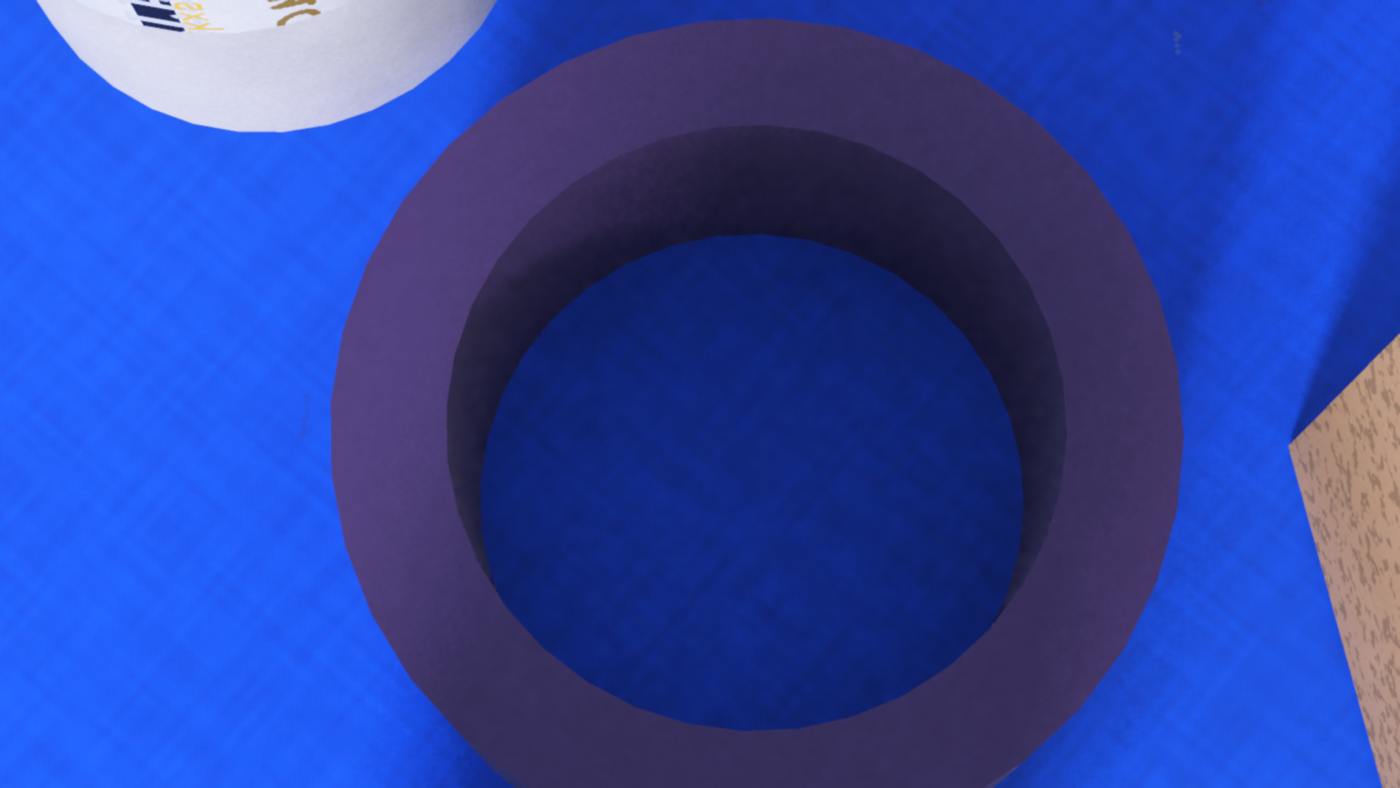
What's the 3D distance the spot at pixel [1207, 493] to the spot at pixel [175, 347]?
147mm

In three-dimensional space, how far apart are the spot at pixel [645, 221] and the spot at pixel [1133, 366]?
74mm

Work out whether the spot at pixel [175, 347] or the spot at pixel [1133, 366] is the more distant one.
The spot at pixel [175, 347]

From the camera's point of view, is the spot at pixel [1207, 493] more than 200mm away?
Yep

